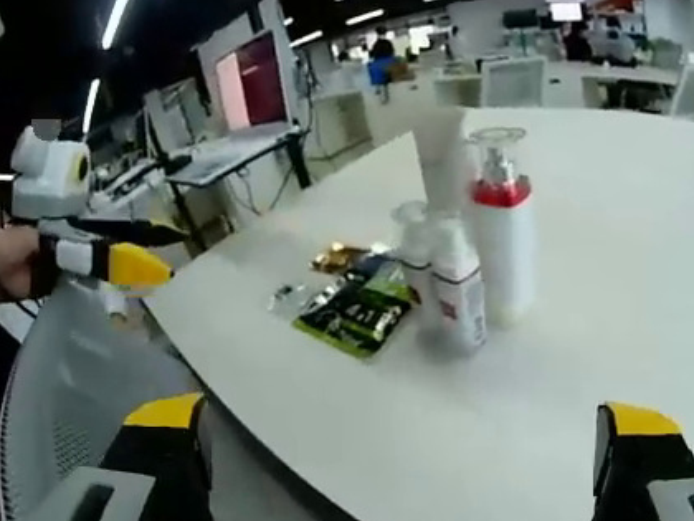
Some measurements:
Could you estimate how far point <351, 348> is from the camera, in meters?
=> 0.315 meters
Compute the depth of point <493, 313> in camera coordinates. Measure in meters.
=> 0.276 meters
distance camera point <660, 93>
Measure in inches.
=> 66.2 inches
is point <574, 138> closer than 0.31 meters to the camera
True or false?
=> false
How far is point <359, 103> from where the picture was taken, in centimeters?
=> 353.7 centimeters
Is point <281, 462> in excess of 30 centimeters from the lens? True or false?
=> false
